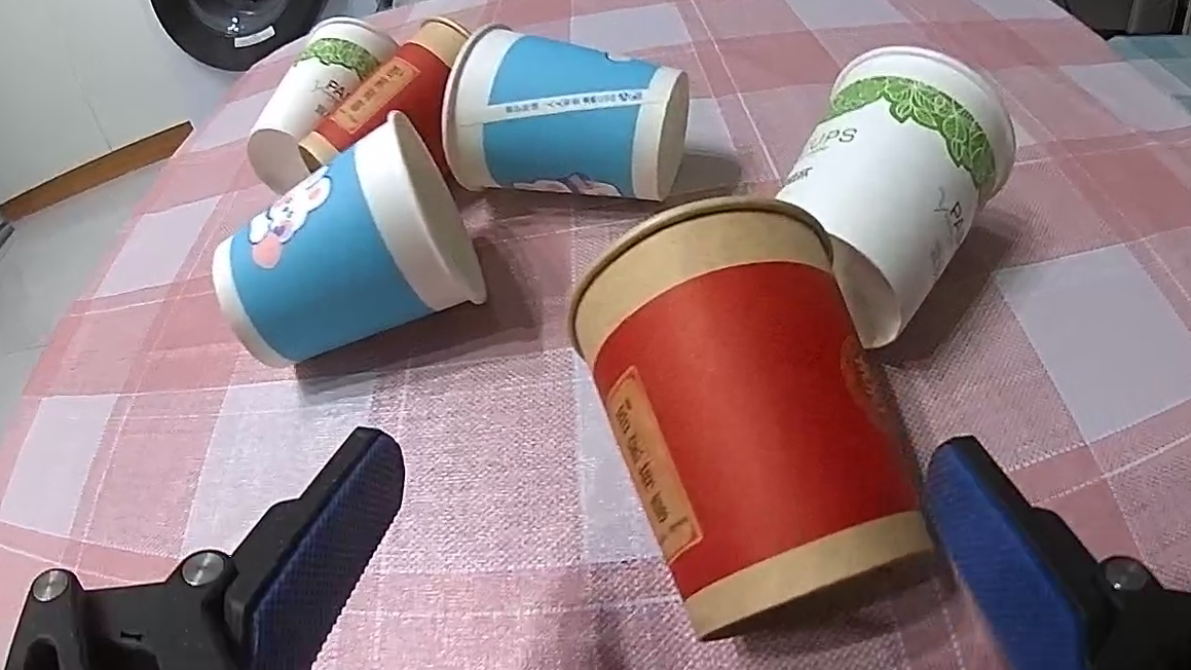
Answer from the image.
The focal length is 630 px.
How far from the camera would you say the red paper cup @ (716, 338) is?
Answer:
0.126 m.
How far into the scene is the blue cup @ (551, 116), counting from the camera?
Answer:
The camera is 0.227 m from the blue cup @ (551, 116).
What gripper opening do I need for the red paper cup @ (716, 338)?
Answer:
I'd put it at 0.055 m.
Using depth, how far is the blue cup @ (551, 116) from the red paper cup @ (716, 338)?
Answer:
0.132 m
